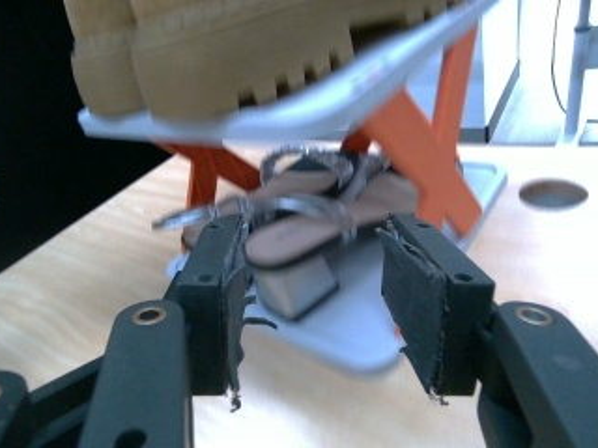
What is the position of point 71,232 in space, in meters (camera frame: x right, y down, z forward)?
(-0.311, 0.011, 0.539)

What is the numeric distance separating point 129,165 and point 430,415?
1.318 metres

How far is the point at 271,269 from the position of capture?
27.3cm

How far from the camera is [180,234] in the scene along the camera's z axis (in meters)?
0.460

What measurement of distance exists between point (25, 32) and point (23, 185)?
0.413 metres

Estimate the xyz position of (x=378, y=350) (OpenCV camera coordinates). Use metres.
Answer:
(0.050, 0.079, 0.257)

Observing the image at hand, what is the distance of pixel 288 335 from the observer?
285 millimetres

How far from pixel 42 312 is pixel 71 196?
0.913 m

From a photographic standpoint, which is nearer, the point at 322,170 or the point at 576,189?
the point at 576,189

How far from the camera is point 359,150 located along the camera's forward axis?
0.454m

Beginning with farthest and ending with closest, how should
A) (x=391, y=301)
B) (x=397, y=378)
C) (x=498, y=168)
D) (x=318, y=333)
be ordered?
1. (x=498, y=168)
2. (x=318, y=333)
3. (x=397, y=378)
4. (x=391, y=301)

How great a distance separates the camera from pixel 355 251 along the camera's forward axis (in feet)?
1.122

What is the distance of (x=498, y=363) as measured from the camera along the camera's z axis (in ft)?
0.231

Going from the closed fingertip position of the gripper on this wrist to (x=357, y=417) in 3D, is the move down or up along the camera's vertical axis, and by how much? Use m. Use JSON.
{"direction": "down", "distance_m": 0.103}

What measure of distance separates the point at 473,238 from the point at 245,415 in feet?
0.724

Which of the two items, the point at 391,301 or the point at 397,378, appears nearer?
the point at 391,301

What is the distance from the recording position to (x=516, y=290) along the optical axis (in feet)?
0.921

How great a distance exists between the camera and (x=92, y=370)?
0.215 feet

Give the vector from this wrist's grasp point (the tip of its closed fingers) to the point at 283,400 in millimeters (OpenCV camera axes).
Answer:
(-14, 103, 143)

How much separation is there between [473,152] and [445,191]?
0.208 m

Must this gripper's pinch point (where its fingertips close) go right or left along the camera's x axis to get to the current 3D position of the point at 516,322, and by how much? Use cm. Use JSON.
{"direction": "right", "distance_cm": 3.3}

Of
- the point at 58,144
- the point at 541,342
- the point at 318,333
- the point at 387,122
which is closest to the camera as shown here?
the point at 541,342

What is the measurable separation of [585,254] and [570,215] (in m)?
0.048

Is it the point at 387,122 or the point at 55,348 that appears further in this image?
the point at 55,348

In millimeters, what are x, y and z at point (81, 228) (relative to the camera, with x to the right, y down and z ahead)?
(-300, 6, 543)

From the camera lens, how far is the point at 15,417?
51 millimetres

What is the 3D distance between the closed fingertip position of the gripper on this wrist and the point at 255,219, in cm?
21.0
